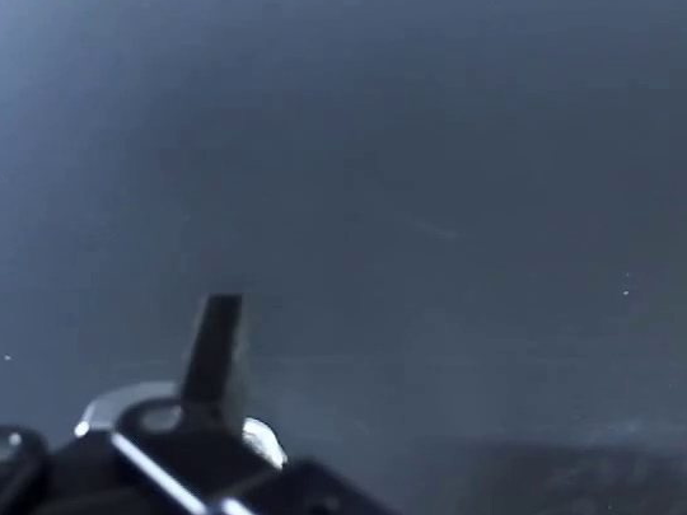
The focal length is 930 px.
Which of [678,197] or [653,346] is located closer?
[678,197]

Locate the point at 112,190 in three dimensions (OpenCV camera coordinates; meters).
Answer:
(-0.126, -0.037, 0.507)

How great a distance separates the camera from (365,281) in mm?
559

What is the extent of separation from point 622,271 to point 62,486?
517 millimetres

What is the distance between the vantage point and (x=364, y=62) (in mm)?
497

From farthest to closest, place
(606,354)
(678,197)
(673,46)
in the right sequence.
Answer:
(606,354), (678,197), (673,46)

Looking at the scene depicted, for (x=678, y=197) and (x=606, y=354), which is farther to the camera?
(x=606, y=354)

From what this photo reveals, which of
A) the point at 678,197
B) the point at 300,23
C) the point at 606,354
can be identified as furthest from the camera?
the point at 606,354

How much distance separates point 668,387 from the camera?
0.632 metres

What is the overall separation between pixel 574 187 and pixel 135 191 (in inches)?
9.99

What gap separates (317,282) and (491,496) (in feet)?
0.702

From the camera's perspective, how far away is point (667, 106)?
53.7 centimetres

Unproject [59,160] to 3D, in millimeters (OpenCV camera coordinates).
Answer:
(-152, -52, 494)

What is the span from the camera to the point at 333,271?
1.812ft

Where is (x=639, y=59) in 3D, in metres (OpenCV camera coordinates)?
(0.165, -0.111, 0.521)

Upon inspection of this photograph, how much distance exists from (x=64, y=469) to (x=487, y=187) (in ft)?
1.476

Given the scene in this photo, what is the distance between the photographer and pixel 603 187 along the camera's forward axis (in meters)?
0.555

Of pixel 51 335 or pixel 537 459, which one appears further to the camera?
pixel 537 459

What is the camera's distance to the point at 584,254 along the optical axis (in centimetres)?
57.4

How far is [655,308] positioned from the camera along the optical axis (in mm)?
602

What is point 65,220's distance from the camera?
0.511 meters

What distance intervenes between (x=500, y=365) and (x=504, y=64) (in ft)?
0.652

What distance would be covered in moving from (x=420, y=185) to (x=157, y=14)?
0.174 m
